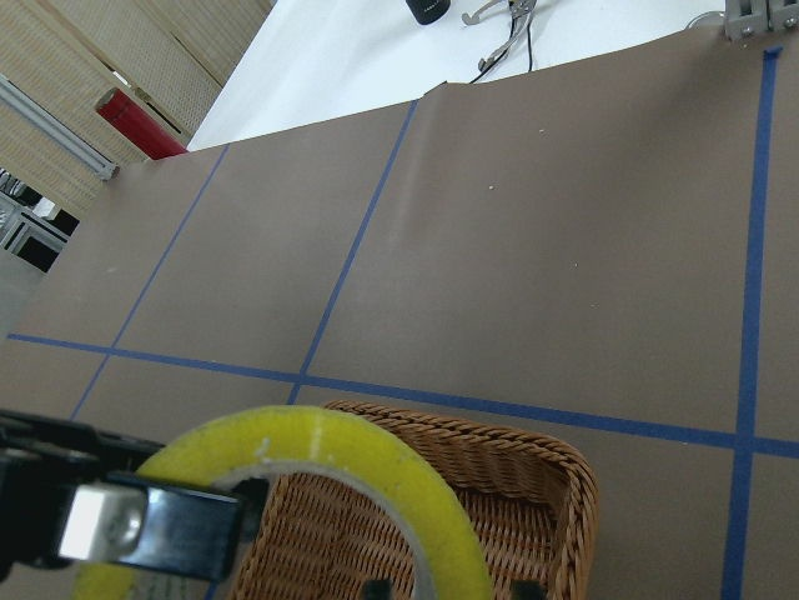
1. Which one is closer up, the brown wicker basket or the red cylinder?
The brown wicker basket.
